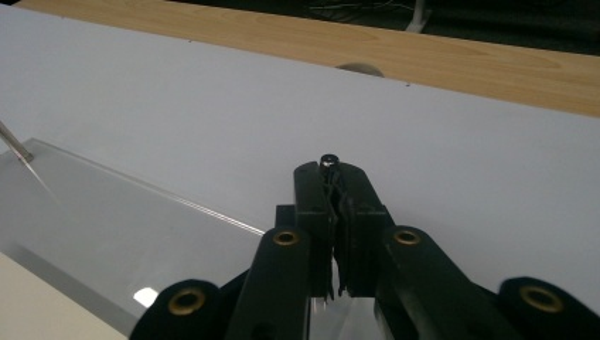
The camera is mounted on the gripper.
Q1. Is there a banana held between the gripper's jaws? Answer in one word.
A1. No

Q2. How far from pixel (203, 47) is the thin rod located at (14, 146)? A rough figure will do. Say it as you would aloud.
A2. One hundred fifty-eight millimetres

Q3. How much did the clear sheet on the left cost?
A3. The photo can't tell me what it cost.

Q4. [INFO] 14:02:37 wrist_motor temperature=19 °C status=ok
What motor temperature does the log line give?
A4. 19 °C

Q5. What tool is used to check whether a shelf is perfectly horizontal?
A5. A spirit level

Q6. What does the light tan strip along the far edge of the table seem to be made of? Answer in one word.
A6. Wood

